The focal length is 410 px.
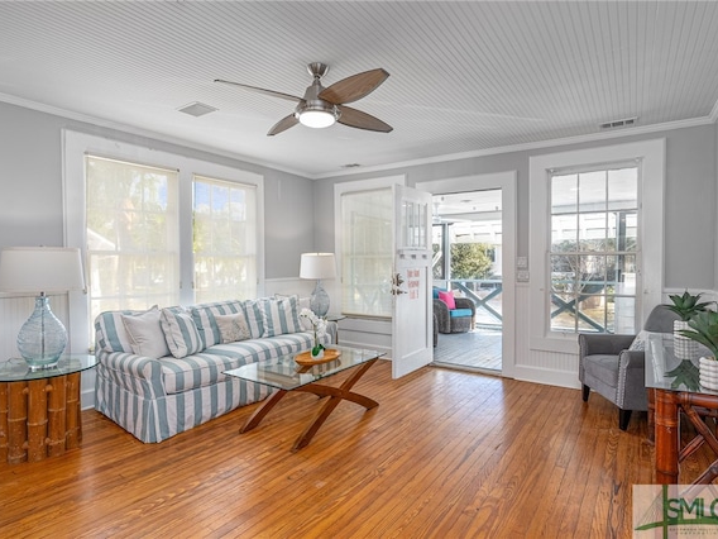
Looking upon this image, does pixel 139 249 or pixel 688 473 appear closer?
pixel 688 473

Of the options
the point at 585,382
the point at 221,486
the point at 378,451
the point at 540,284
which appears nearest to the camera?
the point at 221,486

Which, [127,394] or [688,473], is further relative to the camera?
[127,394]

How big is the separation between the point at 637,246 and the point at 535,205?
98cm

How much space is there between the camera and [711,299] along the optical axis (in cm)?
340

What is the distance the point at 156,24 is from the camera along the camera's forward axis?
210 cm

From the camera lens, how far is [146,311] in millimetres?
3482

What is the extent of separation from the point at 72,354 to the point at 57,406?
776mm

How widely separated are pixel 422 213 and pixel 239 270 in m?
2.24

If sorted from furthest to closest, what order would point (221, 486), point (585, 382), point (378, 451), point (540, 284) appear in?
1. point (540, 284)
2. point (585, 382)
3. point (378, 451)
4. point (221, 486)

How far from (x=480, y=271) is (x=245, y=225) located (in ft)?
19.1

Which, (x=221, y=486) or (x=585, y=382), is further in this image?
(x=585, y=382)

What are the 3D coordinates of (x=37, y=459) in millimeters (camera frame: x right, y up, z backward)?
(-2036, -1204, -2593)

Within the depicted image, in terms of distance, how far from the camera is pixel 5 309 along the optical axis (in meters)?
3.03

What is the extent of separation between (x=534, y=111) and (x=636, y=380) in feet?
7.21

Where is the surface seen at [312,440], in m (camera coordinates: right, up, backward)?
(-0.32, -1.20, -2.88)

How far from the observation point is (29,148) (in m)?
3.13

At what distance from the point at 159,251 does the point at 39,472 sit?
2.09 m

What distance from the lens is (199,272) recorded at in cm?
435

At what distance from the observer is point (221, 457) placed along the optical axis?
2.65 meters

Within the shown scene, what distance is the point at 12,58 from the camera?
2448mm

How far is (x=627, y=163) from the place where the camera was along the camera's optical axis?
3.87m

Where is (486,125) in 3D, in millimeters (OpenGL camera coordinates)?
(1155, 1306, -3742)
